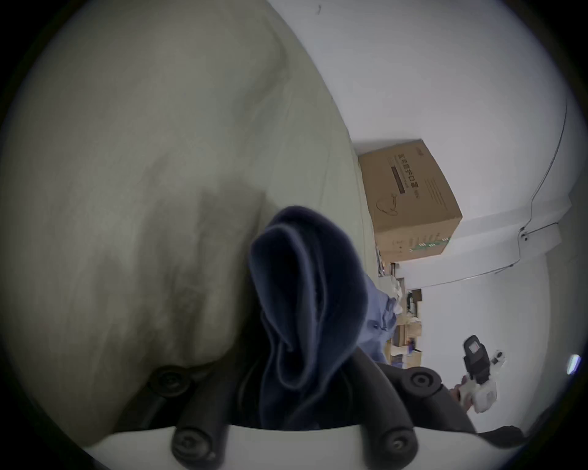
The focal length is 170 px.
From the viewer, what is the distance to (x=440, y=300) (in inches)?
83.37

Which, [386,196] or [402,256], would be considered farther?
[402,256]

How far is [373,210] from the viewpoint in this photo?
866mm

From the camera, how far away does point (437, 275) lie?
2234mm

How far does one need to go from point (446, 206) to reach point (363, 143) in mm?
638

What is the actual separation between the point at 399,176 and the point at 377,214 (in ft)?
0.95

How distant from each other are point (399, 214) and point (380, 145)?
20.55 inches

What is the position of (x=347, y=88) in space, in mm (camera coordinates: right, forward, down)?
(272, 656, -754)

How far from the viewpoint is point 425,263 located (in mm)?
2449

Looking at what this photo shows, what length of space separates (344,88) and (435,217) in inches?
31.00

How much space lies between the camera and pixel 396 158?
0.91m

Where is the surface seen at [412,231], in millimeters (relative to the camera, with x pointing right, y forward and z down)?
(573, 718, -22)

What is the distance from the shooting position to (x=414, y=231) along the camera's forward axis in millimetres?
720

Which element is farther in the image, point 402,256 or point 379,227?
point 402,256

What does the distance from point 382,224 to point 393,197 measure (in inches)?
7.00

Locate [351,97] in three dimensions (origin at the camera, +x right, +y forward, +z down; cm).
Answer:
(29.9, 69.7, -73.3)

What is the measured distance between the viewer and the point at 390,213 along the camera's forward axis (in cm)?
80.2

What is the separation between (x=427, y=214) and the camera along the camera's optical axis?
0.68 metres

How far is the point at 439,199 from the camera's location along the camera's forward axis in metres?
0.67

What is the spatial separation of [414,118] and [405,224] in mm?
663
